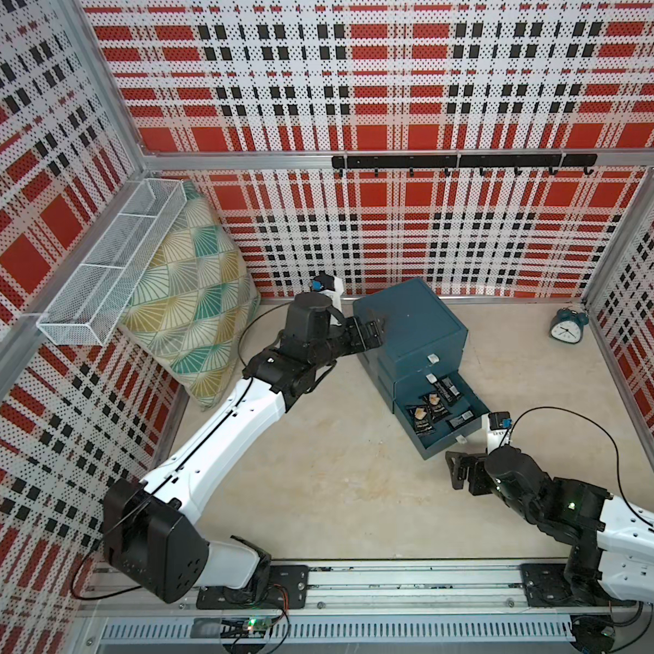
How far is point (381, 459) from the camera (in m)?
0.921
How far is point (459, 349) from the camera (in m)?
0.924
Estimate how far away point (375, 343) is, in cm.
69.0
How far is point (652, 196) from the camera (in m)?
0.968
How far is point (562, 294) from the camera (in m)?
1.267
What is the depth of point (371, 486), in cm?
88.0
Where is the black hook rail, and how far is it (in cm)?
(518, 162), 90.3 cm
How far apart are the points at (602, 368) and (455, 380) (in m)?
0.420
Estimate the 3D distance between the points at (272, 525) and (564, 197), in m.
1.042
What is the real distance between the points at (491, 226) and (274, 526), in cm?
91.9
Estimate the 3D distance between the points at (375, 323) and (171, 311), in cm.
45.2
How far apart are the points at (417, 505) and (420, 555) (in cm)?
9.7
